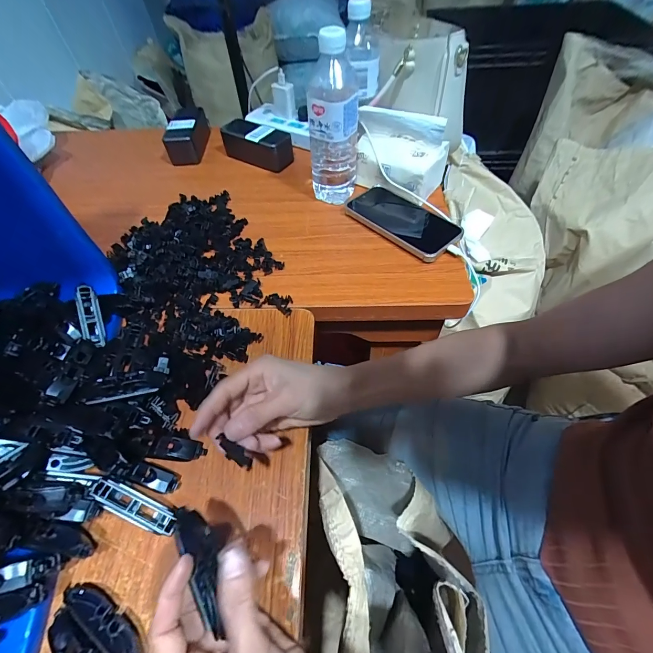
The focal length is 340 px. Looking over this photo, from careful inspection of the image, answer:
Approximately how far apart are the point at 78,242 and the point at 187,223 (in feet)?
0.522

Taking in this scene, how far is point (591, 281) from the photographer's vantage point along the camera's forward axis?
0.813 m

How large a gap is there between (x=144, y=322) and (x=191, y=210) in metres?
0.187

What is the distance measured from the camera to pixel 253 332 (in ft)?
1.278

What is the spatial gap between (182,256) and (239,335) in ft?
0.480

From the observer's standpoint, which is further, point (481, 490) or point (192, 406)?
point (481, 490)

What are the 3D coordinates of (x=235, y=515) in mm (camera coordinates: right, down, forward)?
(-78, 163, 293)

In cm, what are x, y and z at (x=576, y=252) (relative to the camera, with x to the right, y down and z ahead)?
(59.6, -17.6, 80.7)

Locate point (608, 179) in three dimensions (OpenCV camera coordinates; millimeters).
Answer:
(645, -336, 775)

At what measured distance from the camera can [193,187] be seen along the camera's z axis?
22.63 inches

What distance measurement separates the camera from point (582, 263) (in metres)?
0.795

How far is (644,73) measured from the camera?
0.901 metres

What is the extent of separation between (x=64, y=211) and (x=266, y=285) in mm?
221

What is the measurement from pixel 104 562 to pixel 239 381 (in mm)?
187

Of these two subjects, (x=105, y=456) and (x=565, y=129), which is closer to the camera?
(x=105, y=456)

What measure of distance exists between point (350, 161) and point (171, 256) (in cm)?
30.0

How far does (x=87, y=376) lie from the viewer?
0.317m

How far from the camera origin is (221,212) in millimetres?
532

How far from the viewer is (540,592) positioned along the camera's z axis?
0.301 m

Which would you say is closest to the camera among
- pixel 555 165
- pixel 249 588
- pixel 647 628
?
pixel 249 588

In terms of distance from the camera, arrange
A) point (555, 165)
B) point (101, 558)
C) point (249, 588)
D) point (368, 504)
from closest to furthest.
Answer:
point (249, 588) < point (101, 558) < point (368, 504) < point (555, 165)

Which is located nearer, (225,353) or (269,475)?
(269,475)

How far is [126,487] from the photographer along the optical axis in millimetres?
286
